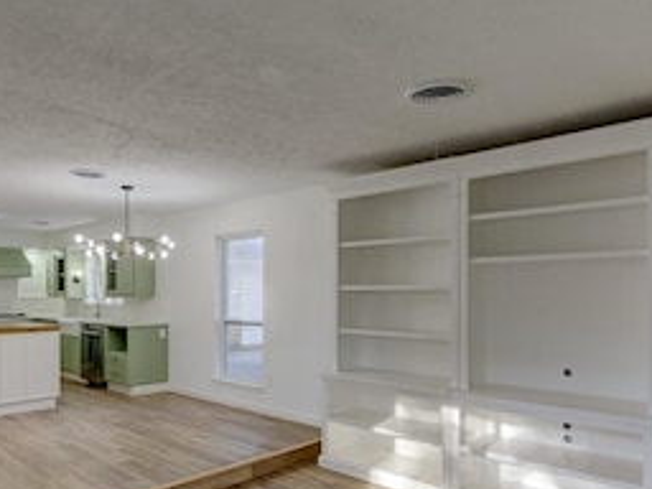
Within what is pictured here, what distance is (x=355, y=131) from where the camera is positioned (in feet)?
12.0

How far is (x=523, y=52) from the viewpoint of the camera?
2.56 metres

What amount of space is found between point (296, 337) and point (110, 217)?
3.51 meters

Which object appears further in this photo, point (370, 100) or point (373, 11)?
point (370, 100)

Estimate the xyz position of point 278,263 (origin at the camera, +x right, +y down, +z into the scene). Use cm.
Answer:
(-53, 25, 580)

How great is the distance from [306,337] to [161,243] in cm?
223

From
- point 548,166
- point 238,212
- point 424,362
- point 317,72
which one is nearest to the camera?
point 317,72

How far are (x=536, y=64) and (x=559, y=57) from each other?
101mm

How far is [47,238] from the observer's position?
8.83 m

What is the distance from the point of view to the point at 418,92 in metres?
3.01

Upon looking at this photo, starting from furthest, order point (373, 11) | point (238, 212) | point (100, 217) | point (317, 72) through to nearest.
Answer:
1. point (100, 217)
2. point (238, 212)
3. point (317, 72)
4. point (373, 11)

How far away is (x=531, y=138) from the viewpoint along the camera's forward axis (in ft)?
12.8

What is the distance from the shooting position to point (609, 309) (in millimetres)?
3622

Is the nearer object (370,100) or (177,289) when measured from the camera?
(370,100)

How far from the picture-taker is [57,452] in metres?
4.18

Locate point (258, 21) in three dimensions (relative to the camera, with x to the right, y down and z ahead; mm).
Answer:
(-272, -800, 2181)

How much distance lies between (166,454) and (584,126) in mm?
3704

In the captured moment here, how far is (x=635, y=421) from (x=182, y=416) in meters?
4.16

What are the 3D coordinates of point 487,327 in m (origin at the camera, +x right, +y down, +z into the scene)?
(1.11, 0.63, 4.07)

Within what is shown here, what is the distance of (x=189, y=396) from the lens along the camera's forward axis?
6.64 meters

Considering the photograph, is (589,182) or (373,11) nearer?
(373,11)

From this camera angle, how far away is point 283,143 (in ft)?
12.8

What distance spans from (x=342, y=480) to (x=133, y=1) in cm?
341
